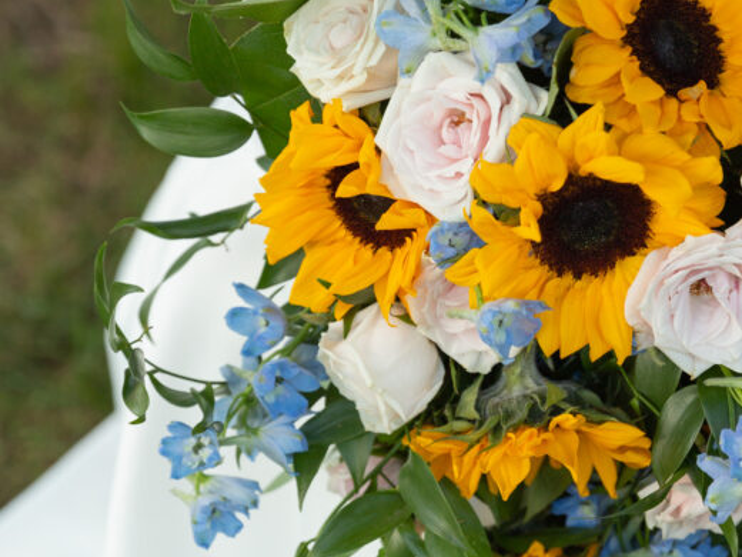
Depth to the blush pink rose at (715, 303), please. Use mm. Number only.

943

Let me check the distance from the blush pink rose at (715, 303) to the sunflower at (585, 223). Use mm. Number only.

68

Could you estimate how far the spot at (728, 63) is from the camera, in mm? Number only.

976

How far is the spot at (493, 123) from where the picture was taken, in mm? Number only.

946

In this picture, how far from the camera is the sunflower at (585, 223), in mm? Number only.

962

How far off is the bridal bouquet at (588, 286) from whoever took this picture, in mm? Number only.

969

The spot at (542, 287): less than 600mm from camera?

no

